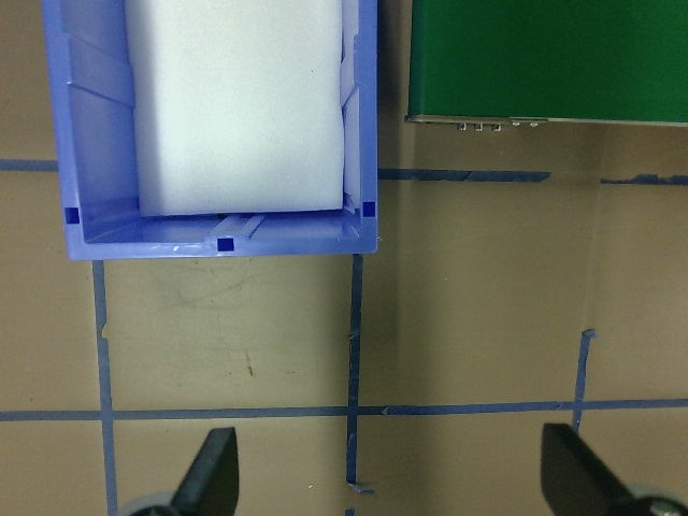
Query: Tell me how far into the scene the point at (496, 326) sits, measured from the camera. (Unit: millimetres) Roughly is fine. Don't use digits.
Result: five hundred eight millimetres
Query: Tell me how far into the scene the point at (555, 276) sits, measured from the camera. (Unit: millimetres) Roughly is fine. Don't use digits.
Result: five hundred three millimetres
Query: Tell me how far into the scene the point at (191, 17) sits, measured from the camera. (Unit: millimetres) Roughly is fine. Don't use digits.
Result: four hundred one millimetres
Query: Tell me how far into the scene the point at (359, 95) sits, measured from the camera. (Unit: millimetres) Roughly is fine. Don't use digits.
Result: three hundred twenty-four millimetres
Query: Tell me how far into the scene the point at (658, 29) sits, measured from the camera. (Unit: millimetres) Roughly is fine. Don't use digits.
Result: three hundred ninety-four millimetres
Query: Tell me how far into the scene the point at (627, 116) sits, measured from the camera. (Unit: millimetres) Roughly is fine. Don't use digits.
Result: four hundred three millimetres
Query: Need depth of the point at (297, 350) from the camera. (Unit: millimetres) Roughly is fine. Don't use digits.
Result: four hundred ninety-seven millimetres
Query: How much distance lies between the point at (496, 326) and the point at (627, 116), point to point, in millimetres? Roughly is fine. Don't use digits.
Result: two hundred twenty-five millimetres
